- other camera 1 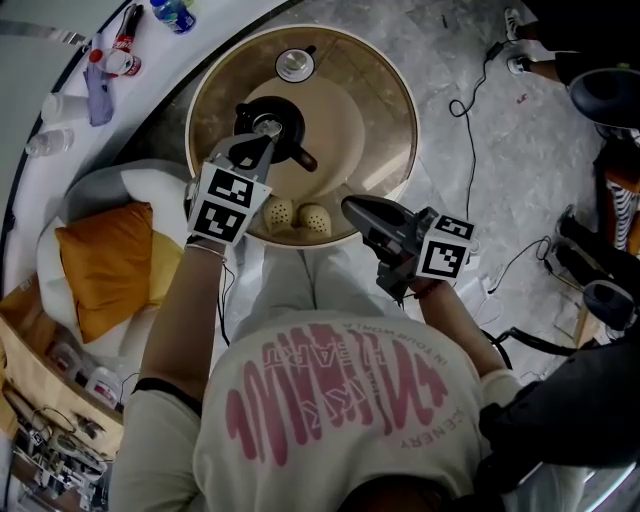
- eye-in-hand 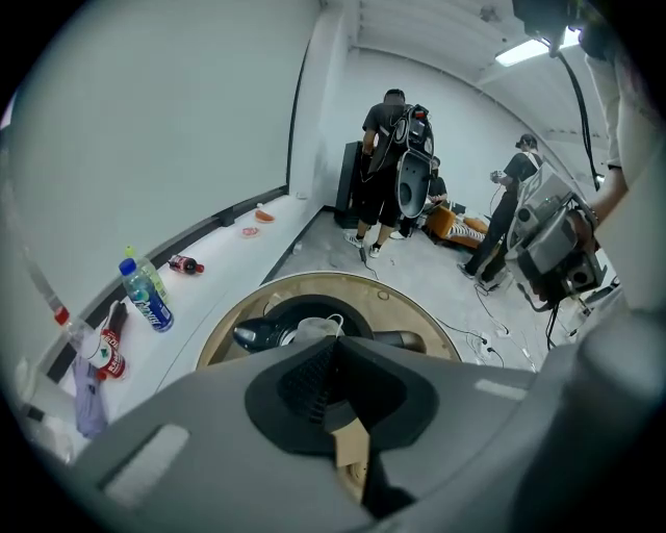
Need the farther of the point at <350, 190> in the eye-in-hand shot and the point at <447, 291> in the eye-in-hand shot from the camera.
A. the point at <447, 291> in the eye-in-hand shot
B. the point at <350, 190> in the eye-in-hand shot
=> B
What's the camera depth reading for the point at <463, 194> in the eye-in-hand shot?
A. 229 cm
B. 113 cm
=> A
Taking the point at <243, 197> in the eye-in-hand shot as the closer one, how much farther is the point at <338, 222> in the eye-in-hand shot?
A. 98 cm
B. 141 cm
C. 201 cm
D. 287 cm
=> B
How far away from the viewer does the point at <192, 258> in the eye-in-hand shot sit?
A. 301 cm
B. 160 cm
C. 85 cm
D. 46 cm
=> D
